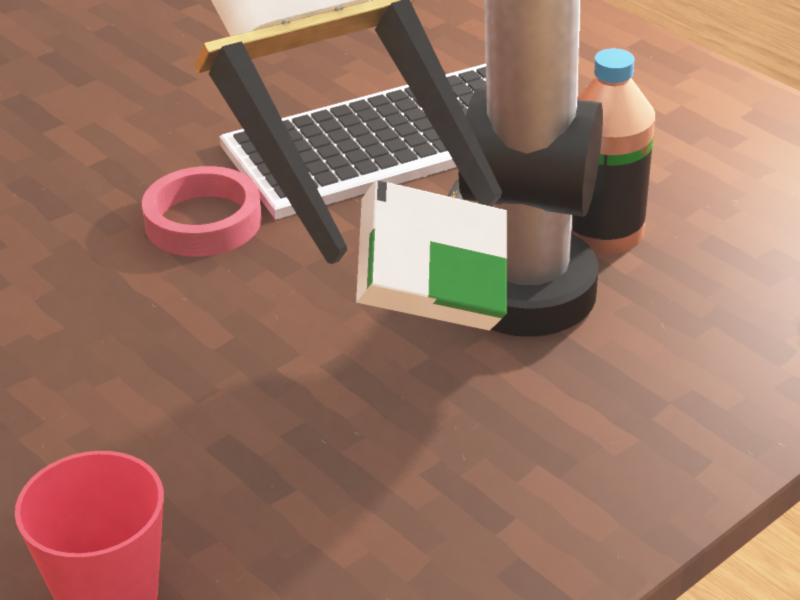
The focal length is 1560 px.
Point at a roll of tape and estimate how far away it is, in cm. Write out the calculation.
Pixel: (204, 234)
Opposite edges: (144, 217), (259, 205)
Size in pixels = √((259 − 144)² + (217 − 205)²) = 116 px
True size ≈ 9.5 cm
Distance = focal length × true size ÷ size in pixels = 1560 × 9.5 ÷ 116 = 127.8 cm
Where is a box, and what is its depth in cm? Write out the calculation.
Pixel: (432, 256)
Opposite edges: (360, 240), (505, 270)
Size in pixels = √((505 − 360)² + (270 − 240)²) = 148 px
True size ≈ 7.7 cm
Distance = focal length × true size ÷ size in pixels = 1560 × 7.7 ÷ 148 = 81.2 cm
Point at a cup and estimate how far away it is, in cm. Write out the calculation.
Pixel: (92, 521)
Opposite edges: (17, 525), (161, 525)
Size in pixels = 161 − 17 = 144 px
True size ≈ 8.5 cm
Distance = focal length × true size ÷ size in pixels = 1560 × 8.5 ÷ 144 = 92.1 cm
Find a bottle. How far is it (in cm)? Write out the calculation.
Pixel: (618, 157)
Opposite edges: (609, 254), (618, 49)
Size in pixels = √((618 − 609)² + (254 − 49)²) = 205 px
True size ≈ 17.0 cm
Distance = focal length × true size ÷ size in pixels = 1560 × 17.0 ÷ 205 = 129.4 cm
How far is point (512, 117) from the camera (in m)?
1.09
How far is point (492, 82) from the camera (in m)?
1.09
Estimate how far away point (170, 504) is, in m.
1.06
